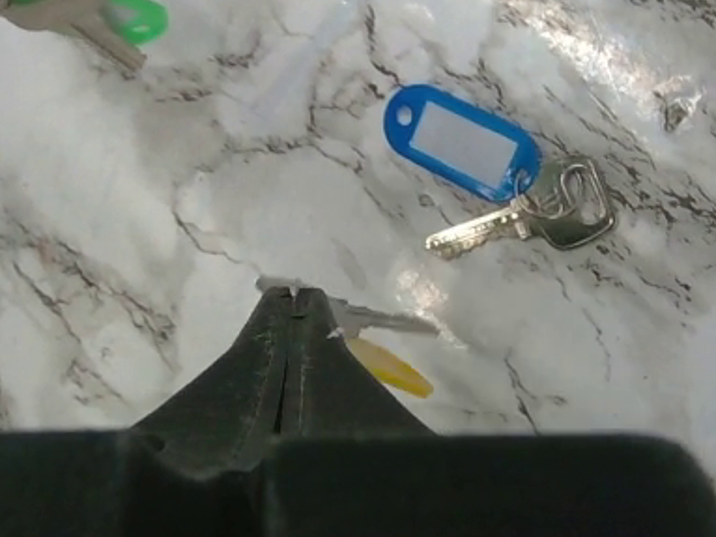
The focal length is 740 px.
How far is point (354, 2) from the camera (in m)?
0.229
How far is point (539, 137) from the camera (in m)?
0.203
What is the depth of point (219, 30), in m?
0.253
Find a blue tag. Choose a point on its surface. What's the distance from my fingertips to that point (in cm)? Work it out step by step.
Where the fingertips would meet: at (296, 305), depth ≈ 14.9 cm
Blue tag: at (468, 146), depth ≈ 20.9 cm
Forward = object depth - fingertip depth = 20.9 - 14.9 = 6.0 cm
Right of the fingertips ≈ 4.6 cm
Down from the fingertips ≈ -3.7 cm
Straight-line distance = √(forward² + right² + down²) = √(6.0² + 4.6² + (-3.7)²) = 8.4 cm
